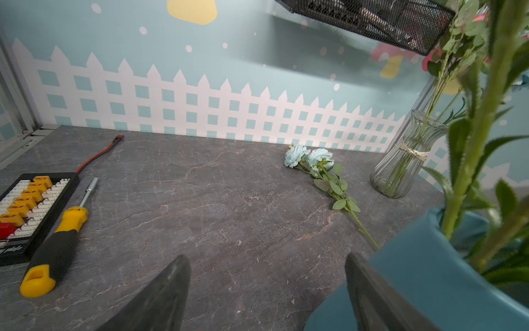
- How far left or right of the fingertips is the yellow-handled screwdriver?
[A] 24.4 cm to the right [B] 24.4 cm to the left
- B
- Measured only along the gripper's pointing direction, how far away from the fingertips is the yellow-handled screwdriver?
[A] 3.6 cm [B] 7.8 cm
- B
